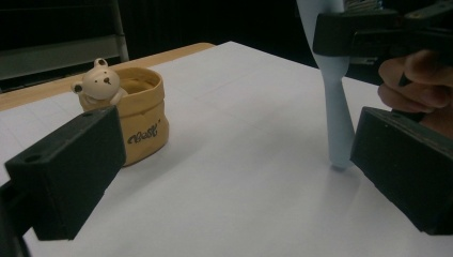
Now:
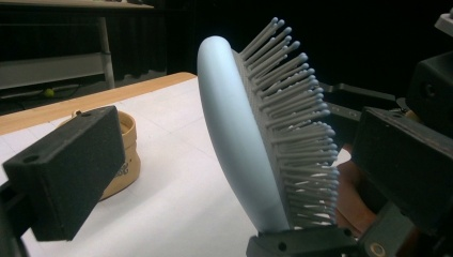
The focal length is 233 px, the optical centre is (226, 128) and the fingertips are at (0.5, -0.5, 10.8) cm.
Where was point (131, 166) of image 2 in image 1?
[160, 127]
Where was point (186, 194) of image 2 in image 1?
[221, 158]
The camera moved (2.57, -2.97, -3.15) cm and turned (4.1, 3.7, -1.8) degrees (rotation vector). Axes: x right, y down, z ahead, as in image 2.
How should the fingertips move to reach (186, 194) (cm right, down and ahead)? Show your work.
Same point in image 1: (221, 158)
Lens distortion: small
With the camera's turn undone = (221, 158) rotated by (-4.1, -3.7, 1.8) degrees = (205, 175)
Parallax in x = 205 - 186 = 19 px
Pixels from centre = 205 - 226 = -21 px
Depth = (focal length × move right - pixels from centre × move ahead) / parallax = (233 × 2.57 - (-21) × (-3.15)) / 19 = (598.81 - 66.15) / 19 = 532.66 / 19 = 28.0 cm
Right of the camera = (x - centre x) × depth / focal length = (186 - 226) × 28.0 / 233 = -4.8 cm
Down from the camera = (y - centre y) × depth / focal length = (194 - 128) × 28.0 / 233 = 7.9 cm
From the fingertips = (right, down, depth) - fingertips = (-4.8, 7.9, 28.0) - (0.5, -0.5, 10.8) = (-5.3, 8.4, 17.2) cm
Would the fingertips close on that exact spot? no
